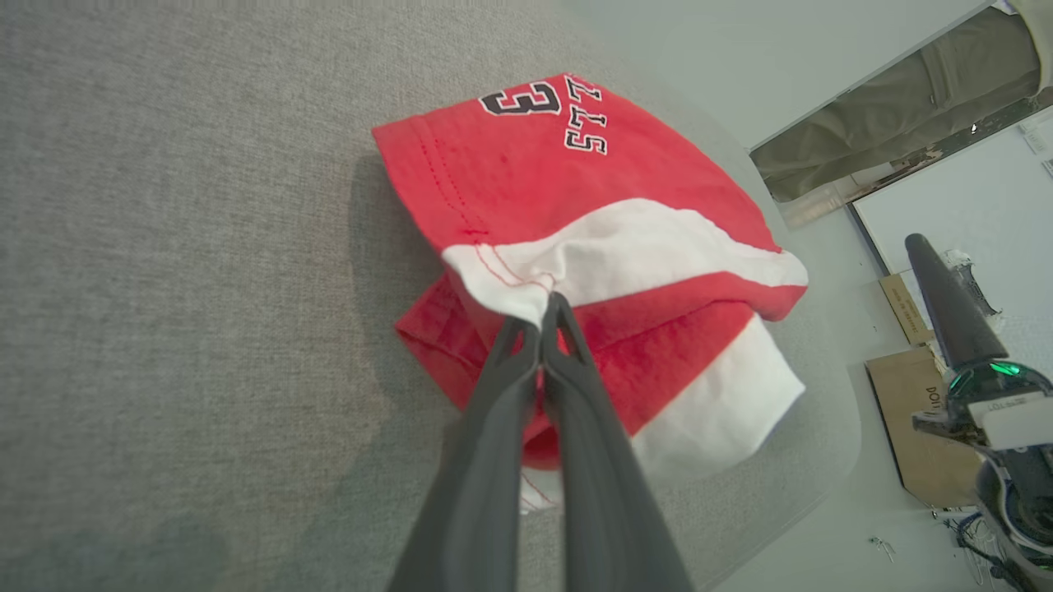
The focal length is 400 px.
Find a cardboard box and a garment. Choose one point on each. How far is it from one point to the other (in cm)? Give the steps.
Cardboard box: at (938, 463), depth ≈ 138.4 cm
Garment: at (564, 198), depth ≈ 14.3 cm
Offset in the image plane ≈ 164.2 cm
Depth offset = 138.4 - 14.3 = 124.1 cm
Distance = sqrt(offset in the image plane^2 + depth offset^2) = sqrt(164.2^2 + 124.1^2) = 205.8 cm
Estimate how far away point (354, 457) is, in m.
0.122
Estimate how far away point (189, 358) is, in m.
0.104
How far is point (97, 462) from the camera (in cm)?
8.7
